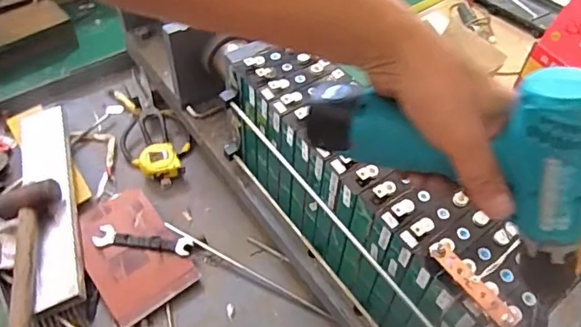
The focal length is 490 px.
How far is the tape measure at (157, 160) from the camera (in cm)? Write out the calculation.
Edge pixels: (131, 162), (181, 162)
Actual size parallel to the image plane ≈ 9.3 cm
Apparent size = 181 − 131 = 50 px
Distance from the camera = focal length × actual size ÷ apparent size = 490 × 9.3 ÷ 50 = 91.1 cm
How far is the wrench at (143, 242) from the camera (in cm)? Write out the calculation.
Edge pixels: (93, 235), (194, 246)
Actual size parallel to the image plane ≈ 16.7 cm
Apparent size = √((194 − 93)² + (246 − 235)²) = 102 px
Distance from the camera = focal length × actual size ÷ apparent size = 490 × 16.7 ÷ 102 = 80.2 cm
